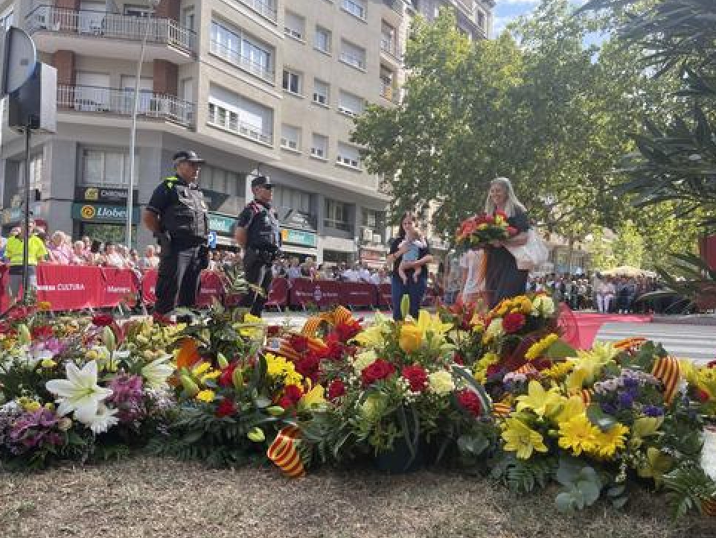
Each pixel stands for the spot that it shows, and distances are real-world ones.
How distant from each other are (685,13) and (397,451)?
203 cm

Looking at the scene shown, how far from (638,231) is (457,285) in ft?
102

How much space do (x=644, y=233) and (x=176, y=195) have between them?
110 ft

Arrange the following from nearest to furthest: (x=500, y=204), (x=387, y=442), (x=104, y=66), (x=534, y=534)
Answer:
(x=534, y=534) < (x=387, y=442) < (x=500, y=204) < (x=104, y=66)

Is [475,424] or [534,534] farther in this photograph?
[475,424]

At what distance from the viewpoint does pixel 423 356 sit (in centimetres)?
349

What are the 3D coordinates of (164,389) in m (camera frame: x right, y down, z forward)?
(-0.98, 0.61, 3.80)

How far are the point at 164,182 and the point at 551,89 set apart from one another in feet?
89.0

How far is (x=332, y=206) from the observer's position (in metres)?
42.8

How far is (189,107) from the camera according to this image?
30965 mm

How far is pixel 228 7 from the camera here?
1288 inches

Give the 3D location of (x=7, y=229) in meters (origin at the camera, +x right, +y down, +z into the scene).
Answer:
(-16.48, -1.84, 35.08)

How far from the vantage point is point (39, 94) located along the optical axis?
22.3 ft

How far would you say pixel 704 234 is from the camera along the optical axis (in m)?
2.64

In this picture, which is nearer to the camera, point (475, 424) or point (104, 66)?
point (475, 424)

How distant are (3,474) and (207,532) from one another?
47.1 inches

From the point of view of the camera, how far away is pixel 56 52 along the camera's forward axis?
30.7 metres

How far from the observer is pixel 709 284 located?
2.32 m

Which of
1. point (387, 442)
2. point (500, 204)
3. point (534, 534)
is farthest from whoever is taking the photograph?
point (500, 204)

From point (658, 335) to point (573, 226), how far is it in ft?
83.1

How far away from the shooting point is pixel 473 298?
6.61m

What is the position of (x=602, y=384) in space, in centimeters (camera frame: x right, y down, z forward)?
(102, 48, 312)

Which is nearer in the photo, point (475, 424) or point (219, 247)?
point (475, 424)
